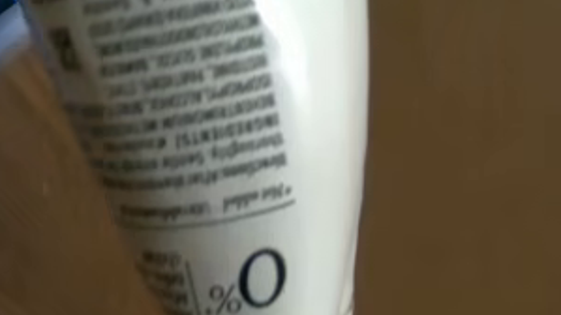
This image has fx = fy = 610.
nearer to lens (the spot at pixel [344, 79] / the spot at pixel [413, 53]): spot at pixel [344, 79]
extra camera distance the spot at pixel [466, 297] compared to the spot at pixel [291, 229] (centimeters): 29.4
depth of the spot at pixel [387, 265] (centimeters): 36.2
closer one (the spot at pixel [556, 171], the spot at pixel [464, 274]): spot at pixel [556, 171]
Euclidean distance the spot at pixel [466, 297] to the spot at pixel [556, 171] (centimeters): 11.4
distance the spot at pixel [344, 79] to the spot at pixel [413, 53] (centimeters): 19.8
range the spot at pixel [291, 229] to the spot at pixel [464, 274] (centimeters): 30.5
